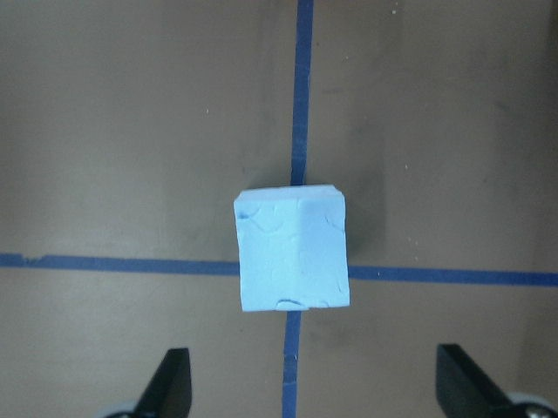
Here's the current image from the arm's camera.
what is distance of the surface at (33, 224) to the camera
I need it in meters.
0.272 m
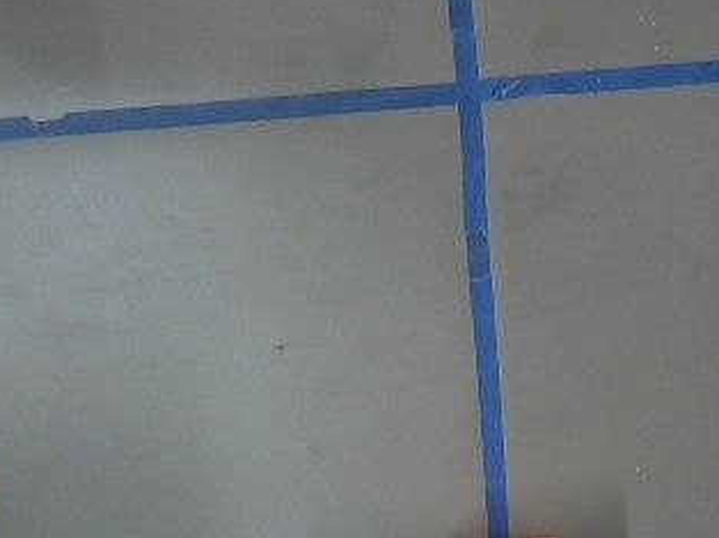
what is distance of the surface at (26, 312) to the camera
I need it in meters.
0.491 m
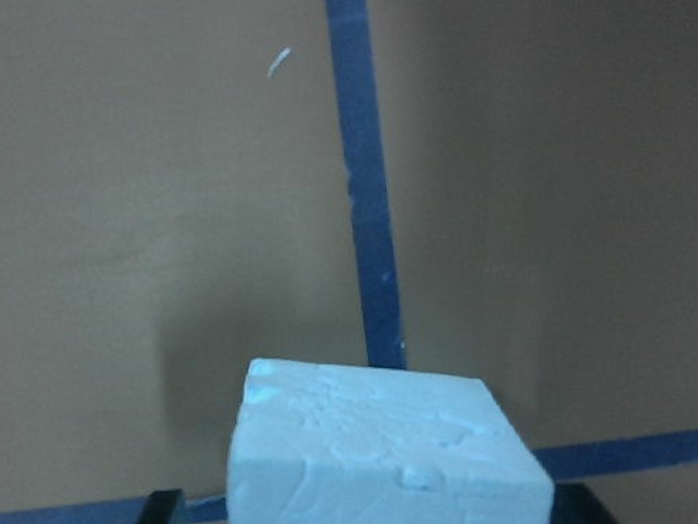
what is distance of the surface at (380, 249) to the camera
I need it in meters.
0.181 m
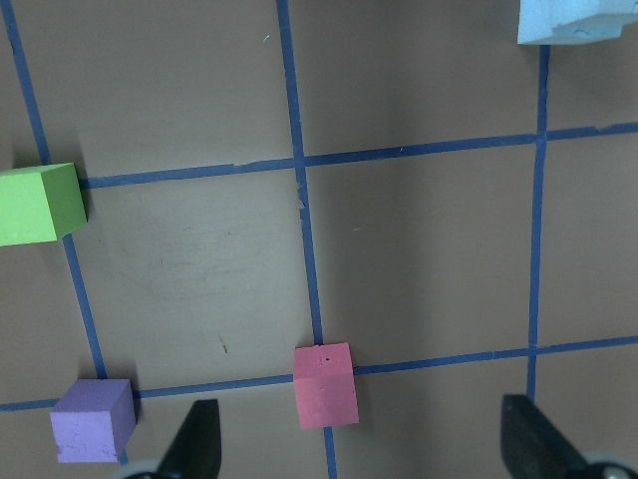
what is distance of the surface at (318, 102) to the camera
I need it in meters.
0.440 m
